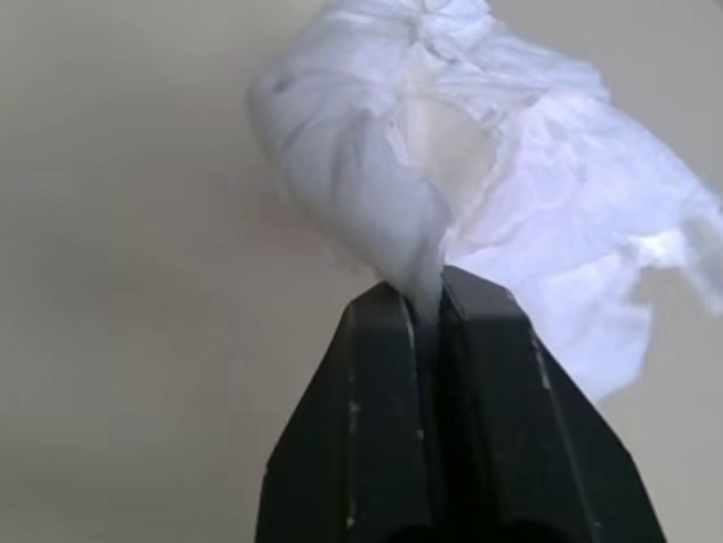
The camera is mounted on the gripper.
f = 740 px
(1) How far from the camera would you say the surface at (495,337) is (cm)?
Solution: around 7.3 cm
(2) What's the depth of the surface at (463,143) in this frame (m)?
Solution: around 0.116 m
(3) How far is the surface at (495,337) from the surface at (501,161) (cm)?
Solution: around 5.0 cm
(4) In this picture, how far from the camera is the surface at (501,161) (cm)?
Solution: around 11.6 cm
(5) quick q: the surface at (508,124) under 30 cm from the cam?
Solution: yes
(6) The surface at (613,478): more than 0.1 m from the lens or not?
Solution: no
